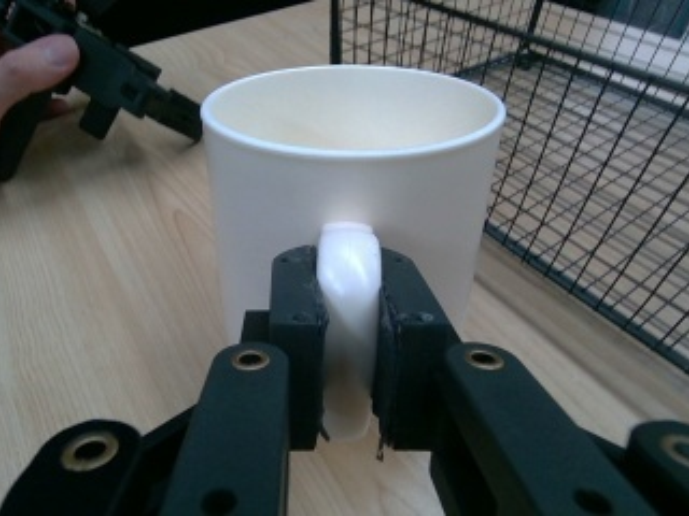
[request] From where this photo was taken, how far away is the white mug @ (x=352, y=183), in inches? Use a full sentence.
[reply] The camera is separated from the white mug @ (x=352, y=183) by 3.8 inches.
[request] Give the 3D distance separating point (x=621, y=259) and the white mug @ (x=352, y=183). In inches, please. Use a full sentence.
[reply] The direct distance between point (x=621, y=259) and the white mug @ (x=352, y=183) works out to 8.1 inches.
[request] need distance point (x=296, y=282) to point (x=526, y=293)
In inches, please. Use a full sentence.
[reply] The estimated distance from point (x=526, y=293) to point (x=296, y=282) is 7.0 inches.
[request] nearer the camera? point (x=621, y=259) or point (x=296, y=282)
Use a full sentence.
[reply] Between point (x=621, y=259) and point (x=296, y=282), the one that comes first in depth is point (x=296, y=282).
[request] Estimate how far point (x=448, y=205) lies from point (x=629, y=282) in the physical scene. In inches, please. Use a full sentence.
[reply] Point (x=448, y=205) lies at a distance from point (x=629, y=282) of about 6.9 inches.
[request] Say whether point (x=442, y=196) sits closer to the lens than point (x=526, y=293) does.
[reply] yes
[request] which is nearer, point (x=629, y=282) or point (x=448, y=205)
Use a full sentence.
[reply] Of point (x=448, y=205) and point (x=629, y=282), the one nearer the lens is point (x=448, y=205).
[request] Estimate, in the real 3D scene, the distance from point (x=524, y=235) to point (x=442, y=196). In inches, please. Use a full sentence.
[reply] Point (x=524, y=235) and point (x=442, y=196) sit about 6.8 inches from each other.
